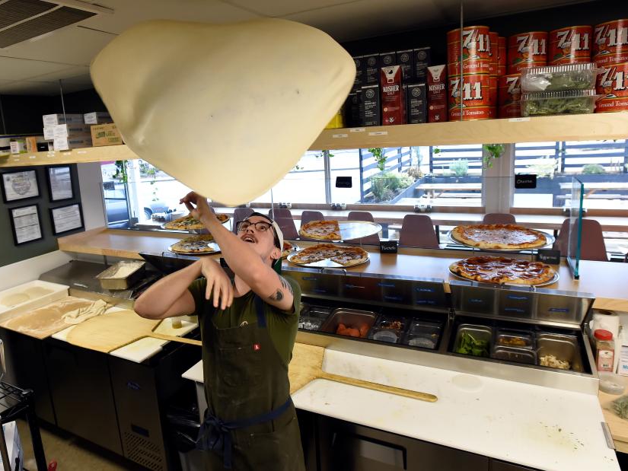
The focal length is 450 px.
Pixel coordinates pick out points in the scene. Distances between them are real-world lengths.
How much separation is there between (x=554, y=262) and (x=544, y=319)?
348 mm

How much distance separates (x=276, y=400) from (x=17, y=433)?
1161 mm

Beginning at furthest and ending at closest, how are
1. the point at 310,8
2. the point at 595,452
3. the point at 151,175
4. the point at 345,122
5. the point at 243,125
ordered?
the point at 151,175, the point at 345,122, the point at 310,8, the point at 595,452, the point at 243,125

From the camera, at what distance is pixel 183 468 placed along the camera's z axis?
8.64 ft

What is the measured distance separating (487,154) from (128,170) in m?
2.89

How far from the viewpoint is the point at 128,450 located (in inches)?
109

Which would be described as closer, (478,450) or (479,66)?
(478,450)

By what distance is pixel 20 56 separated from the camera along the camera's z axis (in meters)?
2.34

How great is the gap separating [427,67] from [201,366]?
6.18 ft

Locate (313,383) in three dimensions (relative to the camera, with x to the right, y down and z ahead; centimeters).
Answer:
(0, 70, 213)

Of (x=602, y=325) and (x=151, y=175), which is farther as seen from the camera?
(x=151, y=175)

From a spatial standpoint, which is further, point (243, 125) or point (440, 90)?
point (440, 90)

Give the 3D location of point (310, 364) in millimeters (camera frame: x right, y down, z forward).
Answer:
(-21, 652, 2304)

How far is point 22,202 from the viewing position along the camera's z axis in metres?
3.88

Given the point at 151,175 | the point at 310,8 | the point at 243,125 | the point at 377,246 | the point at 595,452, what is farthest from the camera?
the point at 151,175

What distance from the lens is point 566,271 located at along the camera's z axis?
7.95ft

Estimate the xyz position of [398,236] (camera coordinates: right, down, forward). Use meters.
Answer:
(0.53, 0.00, 2.89)

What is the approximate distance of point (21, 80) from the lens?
10.2 ft

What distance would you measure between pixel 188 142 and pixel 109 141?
2754mm

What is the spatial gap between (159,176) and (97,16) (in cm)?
159

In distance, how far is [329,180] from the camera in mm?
2941

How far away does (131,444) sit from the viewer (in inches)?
108

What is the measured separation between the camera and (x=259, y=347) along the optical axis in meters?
1.52
